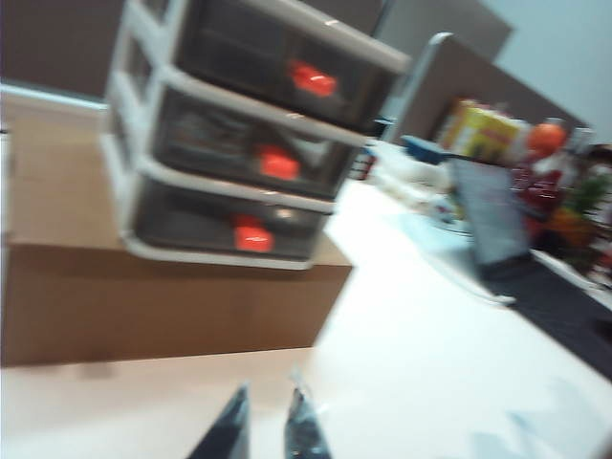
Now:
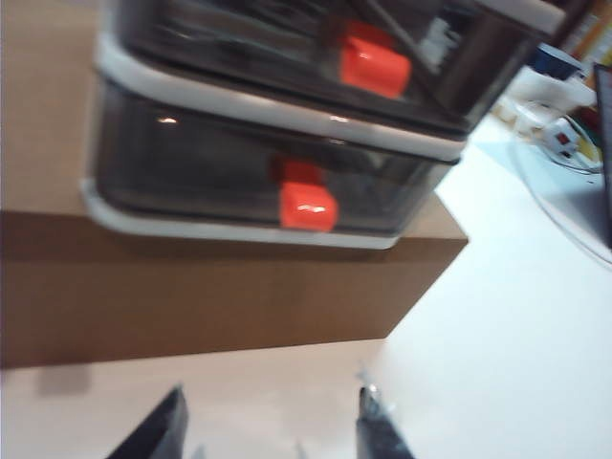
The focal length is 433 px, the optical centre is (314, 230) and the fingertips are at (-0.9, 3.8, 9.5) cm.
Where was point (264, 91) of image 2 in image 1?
[223, 178]
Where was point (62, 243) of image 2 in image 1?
[110, 267]
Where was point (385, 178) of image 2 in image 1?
[295, 224]
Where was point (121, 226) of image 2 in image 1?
[148, 254]
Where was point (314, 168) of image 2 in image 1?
[253, 219]
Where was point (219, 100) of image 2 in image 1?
[201, 184]
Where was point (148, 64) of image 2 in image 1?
[166, 166]
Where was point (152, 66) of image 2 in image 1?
[168, 167]
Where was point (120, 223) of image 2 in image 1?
[147, 252]
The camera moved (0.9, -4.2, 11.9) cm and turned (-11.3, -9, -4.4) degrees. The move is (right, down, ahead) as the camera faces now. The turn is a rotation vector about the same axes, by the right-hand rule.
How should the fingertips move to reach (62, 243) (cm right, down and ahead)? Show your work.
Match in image 1: (110, 267)
Lens distortion: small
With the camera's turn undone = (110, 267) rotated by (11.3, 9, 4.4) degrees = (188, 169)
Parallax in x = 188 - 62 = 126 px
Pixels from centre = 188 - 314 = -126 px
Depth = (focal length * move right - pixels from centre * move ahead) / parallax = (433 * 0.9 - (-126) * 11.9) / 126 = (389.7 - (-1499.4)) / 126 = 1889.1 / 126 = 15.0 cm
Right of the camera = (x - centre x) * depth / focal length = (62 - 314) * 15.0 / 433 = -8.7 cm
Down from the camera = (y - centre y) * depth / focal length = (243 - 230) * 15.0 / 433 = 0.5 cm
Offset = (right, down, depth) - fingertips = (-8.7, 0.5, 15.0) - (-0.9, 3.8, 9.5) = (-7.8, -3.3, 5.5) cm
Between the fingers? no
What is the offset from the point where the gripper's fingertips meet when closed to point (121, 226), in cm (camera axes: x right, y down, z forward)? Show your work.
Match in image 1: (148, 254)
Lens distortion: small
With the camera's turn undone = (148, 254) rotated by (11.3, 9, 4.4) degrees = (223, 159)
Parallax in x = 223 - 121 = 102 px
Pixels from centre = 223 - 314 = -91 px
Depth = (focal length * move right - pixels from centre * move ahead) / parallax = (433 * 0.9 - (-91) * 11.9) / 102 = (389.7 - (-1082.9)) / 102 = 1472.6 / 102 = 14.4 cm
Right of the camera = (x - centre x) * depth / focal length = (121 - 314) * 14.4 / 433 = -6.4 cm
Down from the camera = (y - centre y) * depth / focal length = (226 - 230) * 14.4 / 433 = -0.1 cm
Offset = (right, down, depth) - fingertips = (-6.4, -0.1, 14.4) - (-0.9, 3.8, 9.5) = (-5.5, -3.9, 4.9) cm
Between the fingers? no
